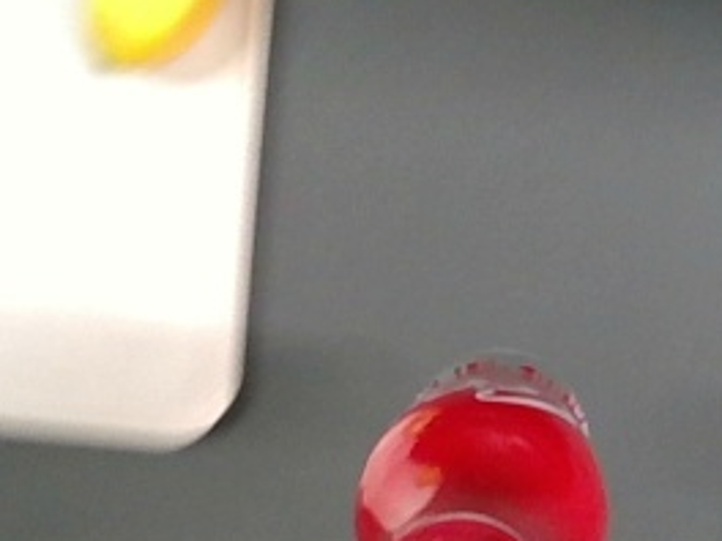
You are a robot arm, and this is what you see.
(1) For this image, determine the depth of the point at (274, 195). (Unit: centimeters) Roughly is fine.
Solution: ~55 centimeters
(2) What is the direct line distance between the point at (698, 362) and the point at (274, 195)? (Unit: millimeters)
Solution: ~239 millimeters
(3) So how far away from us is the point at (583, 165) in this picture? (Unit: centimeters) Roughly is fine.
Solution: ~54 centimeters
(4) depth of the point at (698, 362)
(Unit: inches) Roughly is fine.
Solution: ~21 inches
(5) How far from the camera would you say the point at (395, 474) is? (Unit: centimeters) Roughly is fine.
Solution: ~19 centimeters
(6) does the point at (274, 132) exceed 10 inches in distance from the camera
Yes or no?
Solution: Yes
